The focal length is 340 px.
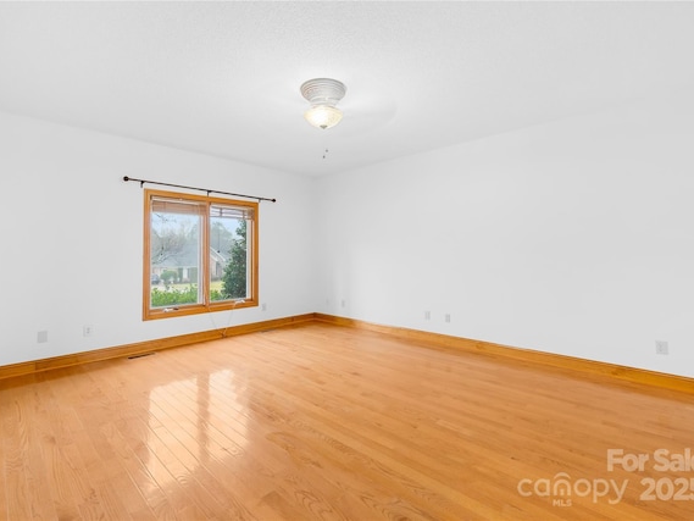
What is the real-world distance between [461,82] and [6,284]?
15.5ft

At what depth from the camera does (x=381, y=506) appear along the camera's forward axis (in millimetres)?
1596

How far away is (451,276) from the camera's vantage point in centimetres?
451

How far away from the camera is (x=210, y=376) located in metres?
3.36

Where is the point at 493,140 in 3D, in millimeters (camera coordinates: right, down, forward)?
(1789, -1464, 4149)

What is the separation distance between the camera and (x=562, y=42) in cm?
232

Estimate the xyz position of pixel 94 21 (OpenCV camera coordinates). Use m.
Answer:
(-1.56, -1.48, 2.06)

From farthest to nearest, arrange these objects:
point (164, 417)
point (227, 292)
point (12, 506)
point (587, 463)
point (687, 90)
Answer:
point (227, 292) → point (687, 90) → point (164, 417) → point (587, 463) → point (12, 506)

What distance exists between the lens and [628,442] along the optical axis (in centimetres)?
218

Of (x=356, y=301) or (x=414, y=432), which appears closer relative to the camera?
(x=414, y=432)

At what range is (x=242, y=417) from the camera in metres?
2.47

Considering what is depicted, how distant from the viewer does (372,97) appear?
10.1ft

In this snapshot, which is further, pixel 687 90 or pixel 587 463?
pixel 687 90

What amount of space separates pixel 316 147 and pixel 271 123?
95cm

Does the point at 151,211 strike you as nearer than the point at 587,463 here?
No

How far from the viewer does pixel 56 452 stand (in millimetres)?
2031

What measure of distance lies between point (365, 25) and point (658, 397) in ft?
12.1

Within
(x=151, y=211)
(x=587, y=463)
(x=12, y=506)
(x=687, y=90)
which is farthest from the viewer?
(x=151, y=211)

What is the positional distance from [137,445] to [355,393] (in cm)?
162

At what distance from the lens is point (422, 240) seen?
190 inches

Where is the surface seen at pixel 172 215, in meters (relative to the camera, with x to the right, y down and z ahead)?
(-2.39, -0.62, 4.58)

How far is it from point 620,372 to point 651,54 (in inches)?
108

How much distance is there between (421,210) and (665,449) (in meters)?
3.46
